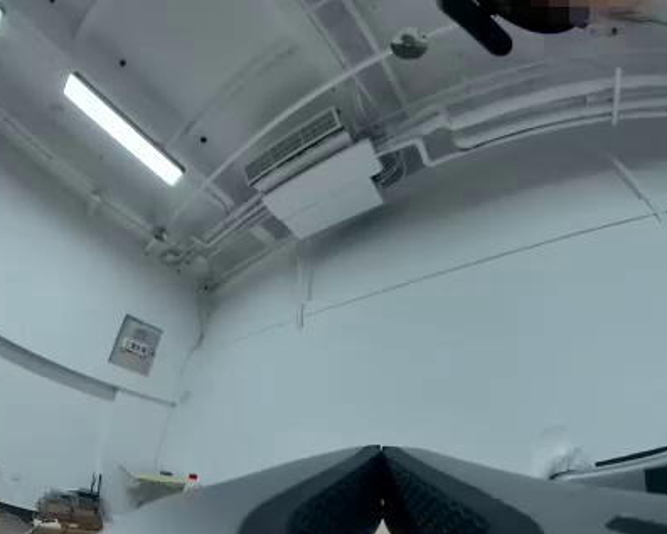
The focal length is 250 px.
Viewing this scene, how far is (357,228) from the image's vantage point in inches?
94.46

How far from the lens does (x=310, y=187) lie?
2.043 meters

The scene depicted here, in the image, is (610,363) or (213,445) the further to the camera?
(213,445)

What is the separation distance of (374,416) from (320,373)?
53.0 centimetres

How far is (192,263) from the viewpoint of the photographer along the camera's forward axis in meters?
3.170

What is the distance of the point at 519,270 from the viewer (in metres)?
1.249

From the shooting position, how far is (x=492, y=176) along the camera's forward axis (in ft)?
6.012

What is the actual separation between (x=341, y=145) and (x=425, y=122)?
0.605 metres

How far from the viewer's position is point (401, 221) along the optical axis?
6.902 ft

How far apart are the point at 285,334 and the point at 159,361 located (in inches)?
69.18

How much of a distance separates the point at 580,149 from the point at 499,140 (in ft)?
2.899

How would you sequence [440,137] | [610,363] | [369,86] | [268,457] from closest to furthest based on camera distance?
[610,363]
[268,457]
[440,137]
[369,86]

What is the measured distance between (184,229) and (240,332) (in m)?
1.453

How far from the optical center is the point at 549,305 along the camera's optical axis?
102.8 centimetres

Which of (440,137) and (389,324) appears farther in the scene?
(440,137)

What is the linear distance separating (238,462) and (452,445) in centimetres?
165.3

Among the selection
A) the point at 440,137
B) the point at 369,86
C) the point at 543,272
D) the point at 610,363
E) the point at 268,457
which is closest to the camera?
the point at 610,363

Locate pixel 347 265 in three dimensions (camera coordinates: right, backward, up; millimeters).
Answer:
(118, -2163, 17)

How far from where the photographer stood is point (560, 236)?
3.960ft

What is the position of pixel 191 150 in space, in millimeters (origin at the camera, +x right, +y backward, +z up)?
(-1392, -2389, 1160)

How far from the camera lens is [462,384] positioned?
1.074 m

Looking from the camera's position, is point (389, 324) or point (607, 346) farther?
point (389, 324)

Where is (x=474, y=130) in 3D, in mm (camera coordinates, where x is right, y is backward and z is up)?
(887, -1503, 960)
